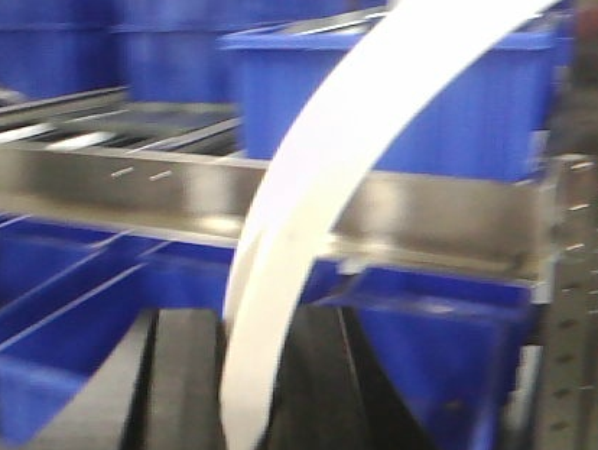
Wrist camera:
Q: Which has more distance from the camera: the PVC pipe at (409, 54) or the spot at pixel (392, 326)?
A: The spot at pixel (392, 326) is farther.
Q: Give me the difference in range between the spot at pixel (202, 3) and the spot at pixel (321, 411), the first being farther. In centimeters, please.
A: About 119.0 cm.
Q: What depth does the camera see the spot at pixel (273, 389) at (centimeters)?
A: I'd say 9.6 cm.
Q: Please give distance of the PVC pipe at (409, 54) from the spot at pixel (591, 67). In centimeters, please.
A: It's about 72.2 cm.
